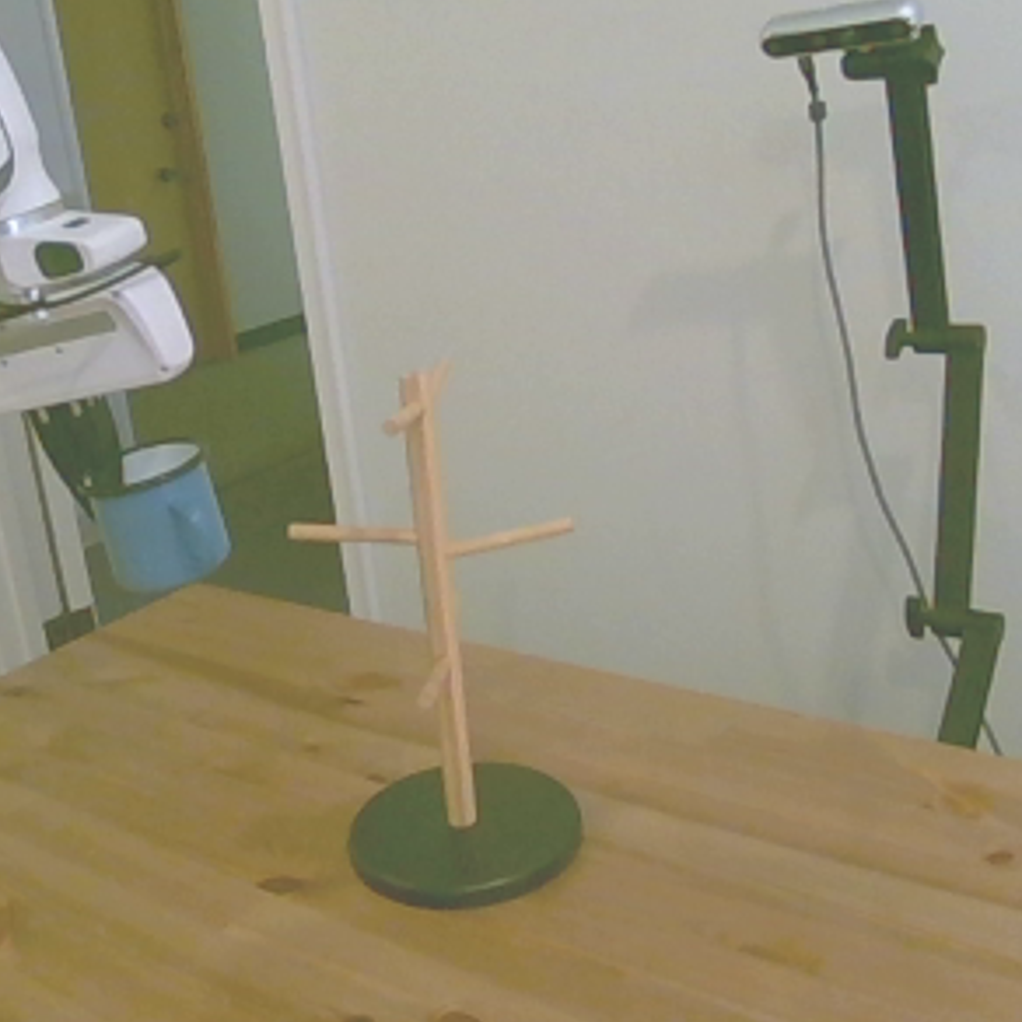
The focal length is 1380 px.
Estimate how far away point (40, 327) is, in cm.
89.4
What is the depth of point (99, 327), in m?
0.88
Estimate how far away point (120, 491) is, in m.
0.94
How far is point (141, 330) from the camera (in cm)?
86.3
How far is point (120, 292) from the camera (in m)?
0.85
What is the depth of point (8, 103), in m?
0.85
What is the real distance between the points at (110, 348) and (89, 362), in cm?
2.0
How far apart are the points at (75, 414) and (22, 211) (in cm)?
14.0
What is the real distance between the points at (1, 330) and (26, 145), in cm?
12.4
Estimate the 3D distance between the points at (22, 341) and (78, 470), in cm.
9.6
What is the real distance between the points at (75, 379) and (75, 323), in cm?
3.8
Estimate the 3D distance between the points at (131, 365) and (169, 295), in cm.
5.1
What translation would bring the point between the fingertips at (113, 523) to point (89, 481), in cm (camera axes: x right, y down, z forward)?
-1.3, -3.0, -1.5
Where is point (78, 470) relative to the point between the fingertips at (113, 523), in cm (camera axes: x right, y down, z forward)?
-1.9, -3.7, -2.1
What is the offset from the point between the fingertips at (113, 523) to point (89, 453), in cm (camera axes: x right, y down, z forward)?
-1.0, -4.9, -2.9
